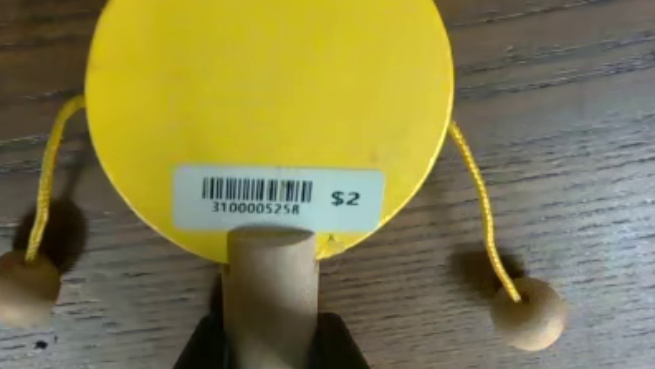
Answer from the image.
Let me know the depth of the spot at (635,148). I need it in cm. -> about 9.7 centimetres
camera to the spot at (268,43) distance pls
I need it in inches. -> about 2.7 inches
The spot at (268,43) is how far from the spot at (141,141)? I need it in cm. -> about 2.1 centimetres
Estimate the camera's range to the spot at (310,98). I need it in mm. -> about 70 millimetres
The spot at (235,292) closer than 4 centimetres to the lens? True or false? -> false
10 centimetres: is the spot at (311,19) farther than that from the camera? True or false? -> false
